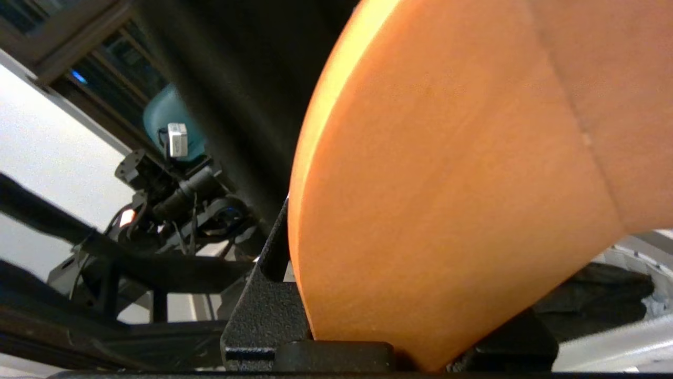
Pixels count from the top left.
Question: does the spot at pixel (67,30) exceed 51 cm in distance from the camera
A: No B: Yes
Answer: B

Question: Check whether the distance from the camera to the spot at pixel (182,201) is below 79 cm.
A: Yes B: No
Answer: A

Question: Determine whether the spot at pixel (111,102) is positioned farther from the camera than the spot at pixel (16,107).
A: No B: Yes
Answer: B

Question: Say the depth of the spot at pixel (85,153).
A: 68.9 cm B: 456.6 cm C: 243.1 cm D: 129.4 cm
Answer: D

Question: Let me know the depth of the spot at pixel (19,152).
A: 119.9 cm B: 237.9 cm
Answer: A

